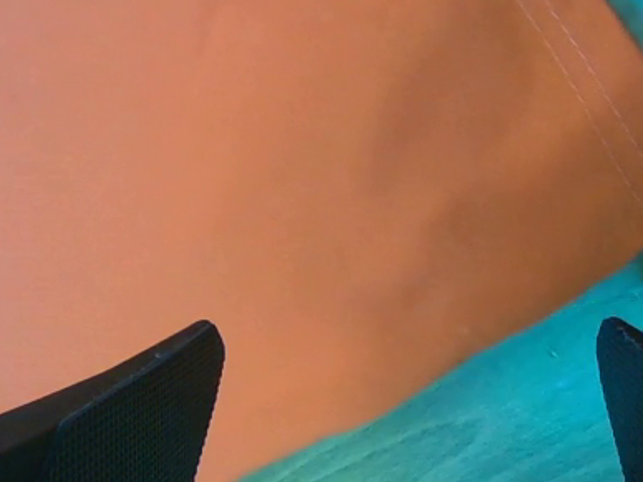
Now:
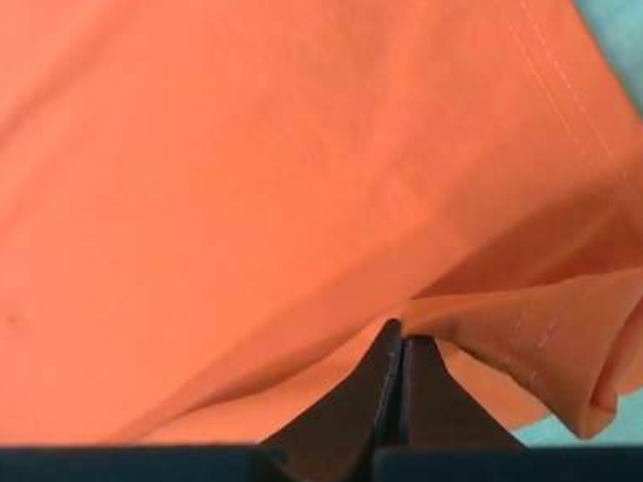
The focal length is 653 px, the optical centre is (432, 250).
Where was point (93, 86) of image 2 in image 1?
out of view
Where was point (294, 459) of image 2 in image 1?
on the gripper
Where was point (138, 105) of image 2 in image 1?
out of view
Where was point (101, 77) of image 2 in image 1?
out of view
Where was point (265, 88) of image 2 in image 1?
out of view
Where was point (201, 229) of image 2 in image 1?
out of view
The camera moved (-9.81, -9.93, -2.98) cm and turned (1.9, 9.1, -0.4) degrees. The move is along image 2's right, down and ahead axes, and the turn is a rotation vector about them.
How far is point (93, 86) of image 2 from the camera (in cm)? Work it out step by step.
In image 1: out of view, so can't triangulate
Estimated depth ≈ 24.2 cm
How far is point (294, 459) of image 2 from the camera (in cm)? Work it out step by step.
In image 1: it moves with the camera, so can't triangulate
Estimated depth ≈ 7.4 cm
